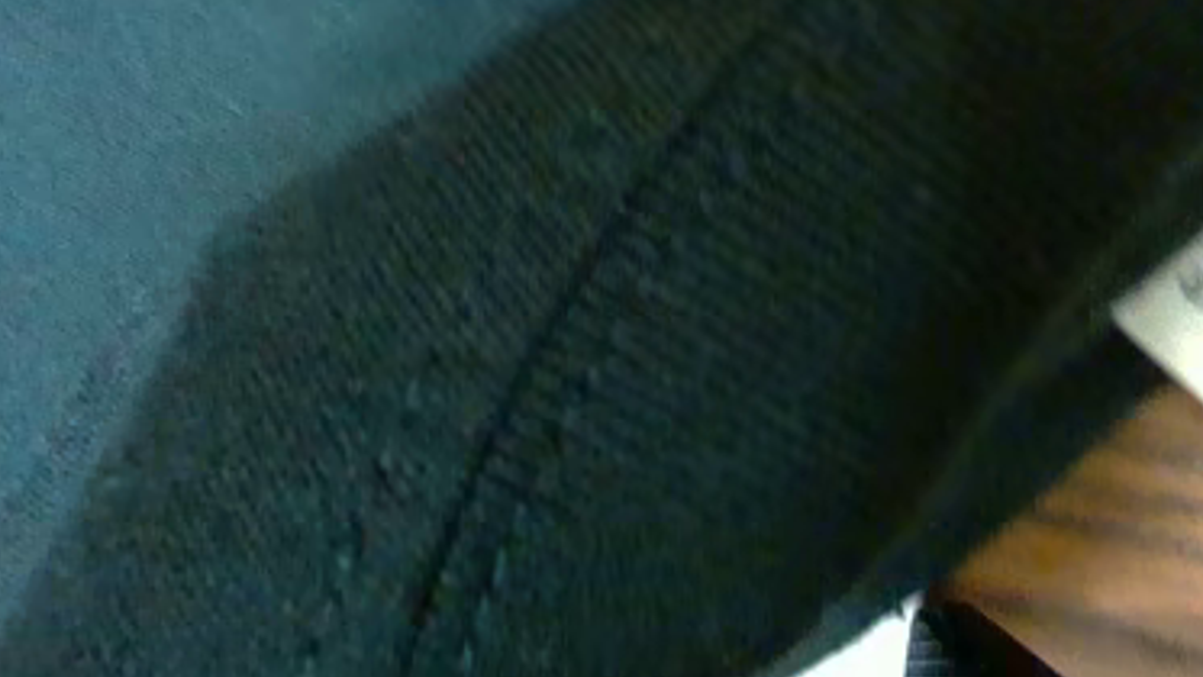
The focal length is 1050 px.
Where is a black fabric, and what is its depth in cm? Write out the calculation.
Position in the image: (617, 375)
Edge pixels: (526, 37), (951, 564)
Size in the image = √((951 - 526)² + (564 - 37)²) = 677 px
Actual size ≈ 5.9 cm
Distance from the camera = focal length × actual size / size in the image = 1050 × 5.9 / 677 = 9.2 cm
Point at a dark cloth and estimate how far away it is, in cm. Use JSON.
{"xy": [430, 146], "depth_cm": 9.3}
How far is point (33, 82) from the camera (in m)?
0.108
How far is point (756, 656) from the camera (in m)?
0.091
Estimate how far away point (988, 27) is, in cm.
7.7
